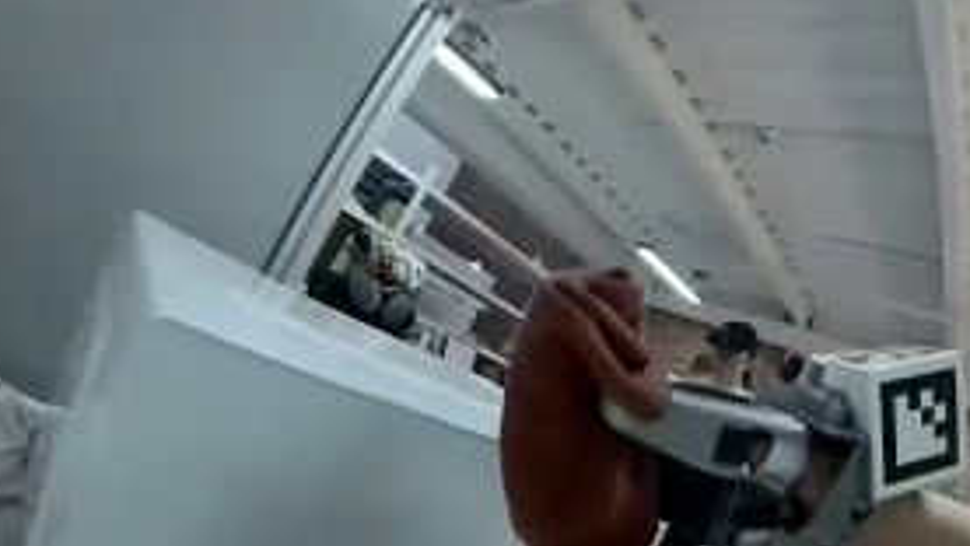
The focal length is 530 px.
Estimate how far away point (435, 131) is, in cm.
419.3
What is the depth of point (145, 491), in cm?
17.6
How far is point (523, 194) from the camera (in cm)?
444.3
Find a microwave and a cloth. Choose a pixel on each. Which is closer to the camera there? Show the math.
Microwave: at (250, 477), depth ~ 20.3 cm
Cloth: at (569, 428), depth ~ 24.3 cm
Comparison: 20.3 < 24.3
Answer: microwave
